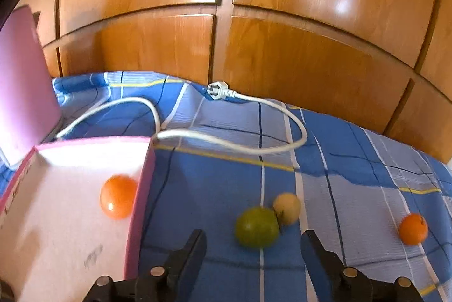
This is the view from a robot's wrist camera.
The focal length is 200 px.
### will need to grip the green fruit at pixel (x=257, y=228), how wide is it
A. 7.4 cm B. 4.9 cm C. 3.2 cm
C.

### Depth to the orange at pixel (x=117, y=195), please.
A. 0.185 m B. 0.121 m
B.

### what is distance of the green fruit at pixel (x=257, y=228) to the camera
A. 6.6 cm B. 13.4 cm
B.

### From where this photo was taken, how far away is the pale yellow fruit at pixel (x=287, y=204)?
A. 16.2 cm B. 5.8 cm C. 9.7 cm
A.

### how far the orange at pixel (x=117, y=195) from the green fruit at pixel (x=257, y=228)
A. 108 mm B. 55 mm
A.

